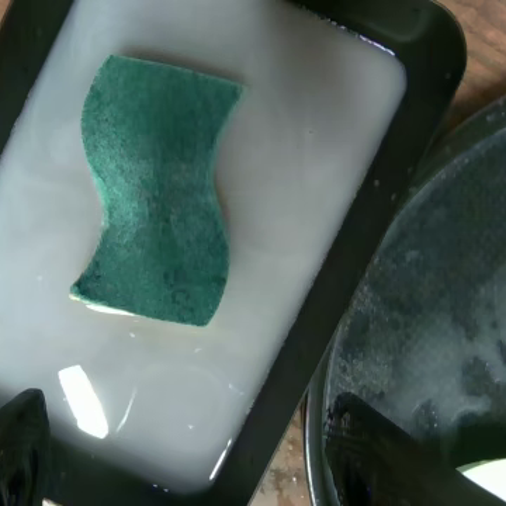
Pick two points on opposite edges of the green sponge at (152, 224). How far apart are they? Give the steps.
Physical size: about 11.1 cm
Opposite edges: (146, 316), (164, 65)
Size in pixels = sqrt((164 - 146)^2 + (316 - 65)^2) = 252 px
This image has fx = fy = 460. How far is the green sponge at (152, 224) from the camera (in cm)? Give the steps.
Depth = focal length * physical size / size in pixels = 460 * 11.1 / 252 = 20.3 cm
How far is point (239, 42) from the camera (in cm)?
22.6
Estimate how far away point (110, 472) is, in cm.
23.6
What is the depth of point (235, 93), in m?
0.204
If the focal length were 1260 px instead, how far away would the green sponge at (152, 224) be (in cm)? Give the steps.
Depth = focal length * physical size / size in pixels = 1260 * 11.1 / 252 = 55.5 cm
